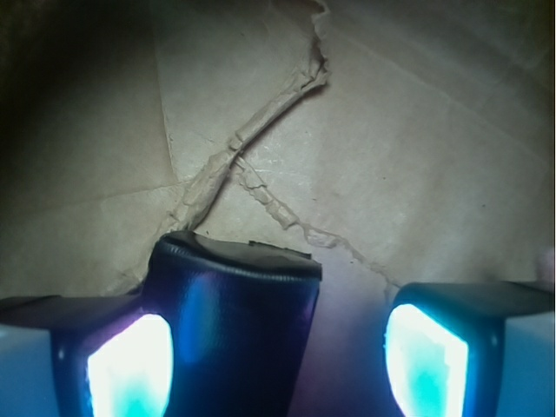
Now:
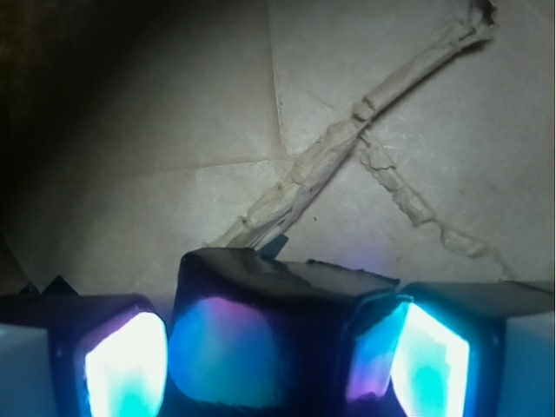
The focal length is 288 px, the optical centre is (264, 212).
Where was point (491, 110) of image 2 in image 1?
[330, 137]
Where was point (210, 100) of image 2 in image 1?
[111, 140]
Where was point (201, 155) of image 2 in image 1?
[104, 187]
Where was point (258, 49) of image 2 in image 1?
[150, 97]
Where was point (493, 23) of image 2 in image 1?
[326, 71]
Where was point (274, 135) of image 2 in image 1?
[167, 167]
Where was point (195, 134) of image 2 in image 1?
[98, 169]
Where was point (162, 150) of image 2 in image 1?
[68, 185]
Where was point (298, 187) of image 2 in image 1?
[189, 207]
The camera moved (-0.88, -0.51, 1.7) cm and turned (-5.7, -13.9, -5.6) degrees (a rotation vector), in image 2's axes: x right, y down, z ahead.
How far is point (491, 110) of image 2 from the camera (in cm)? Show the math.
Match in image 1: (330, 137)
Lens distortion: too large to triangulate
Estimated depth ≈ 6.2 cm
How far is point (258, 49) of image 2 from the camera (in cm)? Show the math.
Match in image 1: (150, 97)
Lens distortion: small
With the camera's turn undone = (150, 97) rotated by (5.7, 13.9, 5.6) degrees = (234, 63)
Disparity in x = 234 − 258 = -24 px
Pixels from centre = 234 − 264 = -30 px
Depth = (focal length × move right − pixels from centre × move ahead) / disparity = (288 × (-0.88) − (-30) × 1.7) / (-24) = (-253.44 − (-51)) / (-24) = -202.44 / (-24) = 8.4 cm
